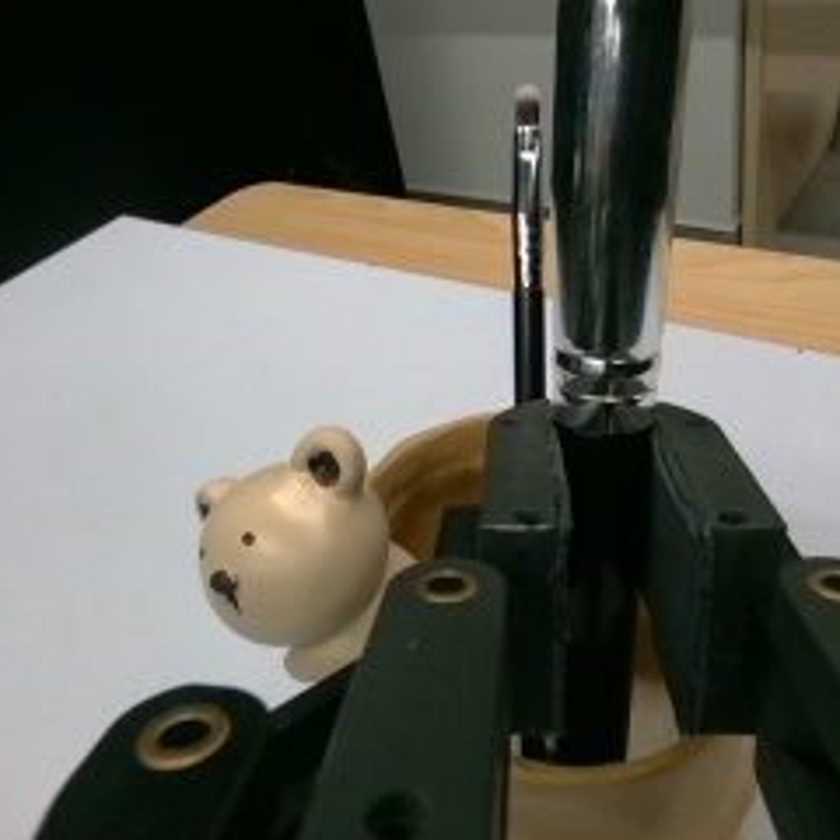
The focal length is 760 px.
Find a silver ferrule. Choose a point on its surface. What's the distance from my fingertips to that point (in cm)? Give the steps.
Where the fingertips would meet: at (590, 464), depth ≈ 11.2 cm
Silver ferrule: at (621, 36), depth ≈ 7.6 cm
Forward = object depth − fingertip depth = 7.6 − 11.2 = -3.6 cm
Right of the fingertips ≈ 0.0 cm
Down from the fingertips ≈ -4.5 cm
Straight-line distance = √(forward² + right² + down²) = √((-3.6)² + 0.0² + (-4.5)²) = 5.8 cm
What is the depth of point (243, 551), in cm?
9.8
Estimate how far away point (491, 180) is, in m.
1.540
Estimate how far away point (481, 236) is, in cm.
40.9
